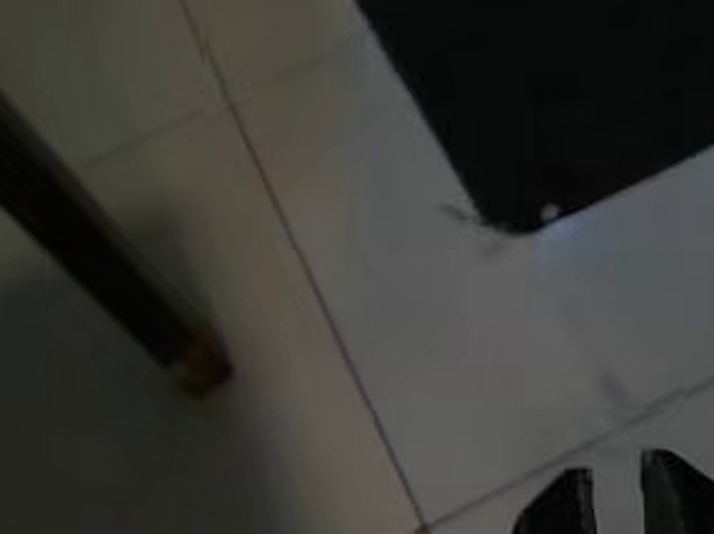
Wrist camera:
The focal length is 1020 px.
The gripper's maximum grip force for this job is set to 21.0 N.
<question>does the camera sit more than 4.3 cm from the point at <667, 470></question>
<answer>Yes.</answer>
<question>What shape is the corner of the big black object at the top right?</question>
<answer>Slightly rounded</answer>
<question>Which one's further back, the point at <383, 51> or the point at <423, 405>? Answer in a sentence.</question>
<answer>Given the point at <383, 51> and the point at <423, 405>, the farther one from the lens is the point at <383, 51>.</answer>
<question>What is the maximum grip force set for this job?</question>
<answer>21.0 N</answer>
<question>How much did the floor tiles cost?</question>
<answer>The photo can't show what the tiles cost.</answer>
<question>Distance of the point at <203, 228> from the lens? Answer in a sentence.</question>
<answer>The distance between the lens and the point at <203, 228> is 102.1 cm.</answer>
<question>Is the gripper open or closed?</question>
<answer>Open, with a gap</answer>
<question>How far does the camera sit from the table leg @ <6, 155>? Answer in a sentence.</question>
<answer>Measured from the camera, the table leg @ <6, 155> is 65.9 cm away.</answer>
